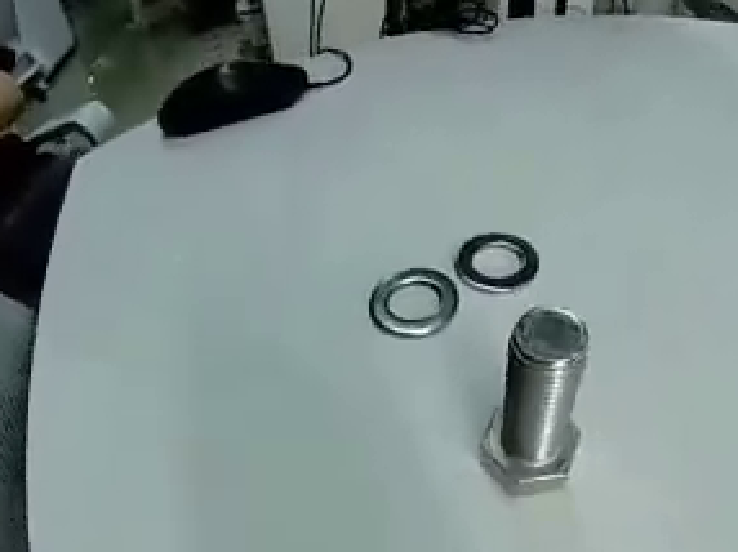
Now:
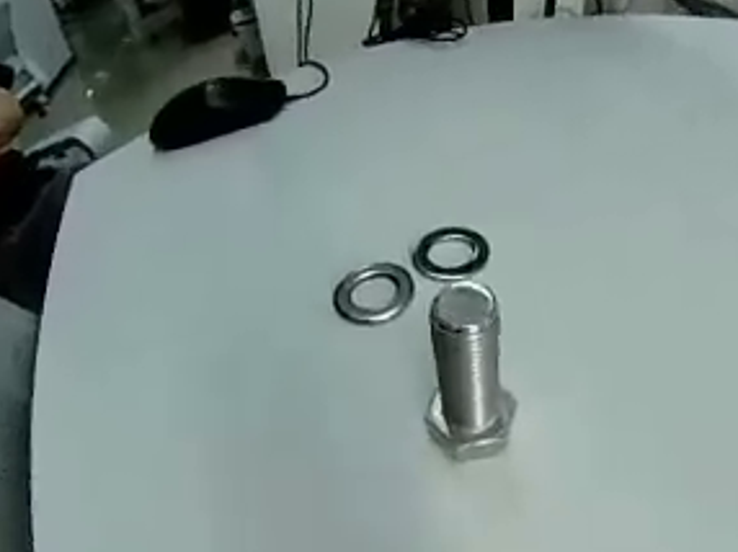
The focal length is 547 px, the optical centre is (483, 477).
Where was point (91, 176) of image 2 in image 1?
[95, 162]
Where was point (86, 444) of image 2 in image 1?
[91, 458]
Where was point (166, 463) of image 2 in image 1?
[183, 483]
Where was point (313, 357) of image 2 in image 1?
[347, 369]
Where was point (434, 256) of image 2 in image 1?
[479, 264]
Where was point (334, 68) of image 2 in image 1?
[356, 56]
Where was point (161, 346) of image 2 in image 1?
[174, 351]
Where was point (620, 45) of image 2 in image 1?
[650, 46]
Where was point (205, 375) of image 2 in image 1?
[224, 385]
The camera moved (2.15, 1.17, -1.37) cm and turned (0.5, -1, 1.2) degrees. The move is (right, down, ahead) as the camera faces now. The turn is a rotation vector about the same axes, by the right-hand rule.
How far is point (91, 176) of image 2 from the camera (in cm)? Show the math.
Match in image 1: (95, 162)
Lens distortion: too large to triangulate
Depth: about 30.2 cm
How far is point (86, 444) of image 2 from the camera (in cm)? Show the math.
Match in image 1: (91, 458)
Lens distortion: too large to triangulate
Depth: about 19.9 cm
